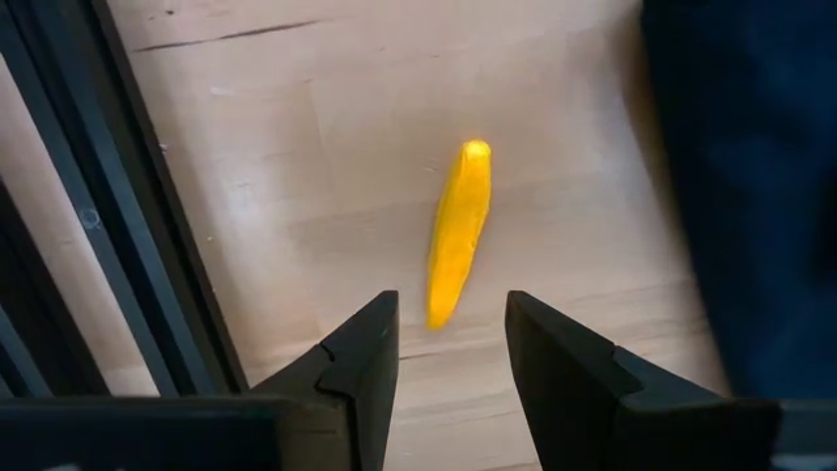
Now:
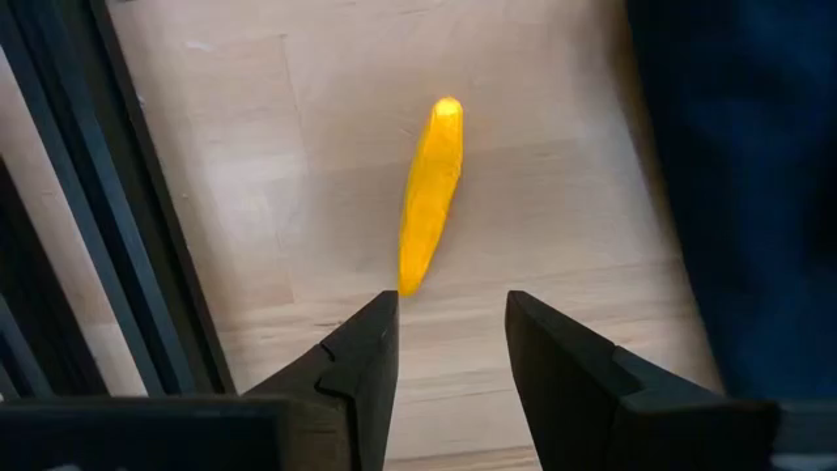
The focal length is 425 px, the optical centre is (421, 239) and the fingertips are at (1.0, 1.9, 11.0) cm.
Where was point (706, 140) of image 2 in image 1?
[721, 174]
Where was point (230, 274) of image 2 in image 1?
[257, 312]
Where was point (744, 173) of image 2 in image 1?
[757, 203]
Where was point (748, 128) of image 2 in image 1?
[761, 164]
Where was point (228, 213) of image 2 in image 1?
[254, 254]
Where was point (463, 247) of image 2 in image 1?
[489, 278]
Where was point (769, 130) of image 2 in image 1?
[781, 165]
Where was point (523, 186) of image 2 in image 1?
[547, 219]
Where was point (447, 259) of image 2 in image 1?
[473, 292]
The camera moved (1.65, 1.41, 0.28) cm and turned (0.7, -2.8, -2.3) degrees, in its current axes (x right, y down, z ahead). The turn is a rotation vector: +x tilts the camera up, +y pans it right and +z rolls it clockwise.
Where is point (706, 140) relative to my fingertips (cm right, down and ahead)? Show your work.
Match in image 1: (721, 174)
Lens distortion: small
Without the rotation = (721, 174) rotated by (-0.7, 2.8, 2.3) degrees = (755, 190)
Disparity in y = 190 - 140 = 50 px
Pixels from centre = 190 - 239 = -49 px
Depth = (focal length * move down - pixels from centre * move ahead) / disparity = (425 * 1.41 - (-49) * 0.28) / 50 = (599.25 - (-13.72)) / 50 = 612.97 / 50 = 12.3 cm
Right of the camera: about 8.4 cm
Down from the camera: about -2.9 cm
From the fingertips = (right, down, depth) - fingertips = (8.4, -2.9, 12.3) - (1.0, 1.9, 11.0) = (7.4, -4.8, 1.3) cm
Between the fingers? no
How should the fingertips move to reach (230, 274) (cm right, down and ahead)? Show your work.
Match in image 1: (257, 312)
Lens distortion: small
Without the rotation = (257, 312) rotated by (-0.7, 2.8, 2.3) degrees = (277, 310)
Disparity in x = 277 - 230 = 47 px
Pixels from centre = 277 - 421 = -144 px
Depth = (focal length * move right - pixels from centre * move ahead) / disparity = (425 * 1.65 - (-144) * 0.28) / 47 = (701.25 - (-40.32)) / 47 = 741.57 / 47 = 15.8 cm
Right of the camera = (x - centre x) * depth / focal length = (230 - 421) * 15.8 / 425 = -7.1 cm
Down from the camera = (y - centre y) * depth / focal length = (274 - 239) * 15.8 / 425 = 1.3 cm
From the fingertips = (right, down, depth) - fingertips = (-7.1, 1.3, 15.8) - (1.0, 1.9, 11.0) = (-8.1, -0.6, 4.8) cm
Between the fingers? no
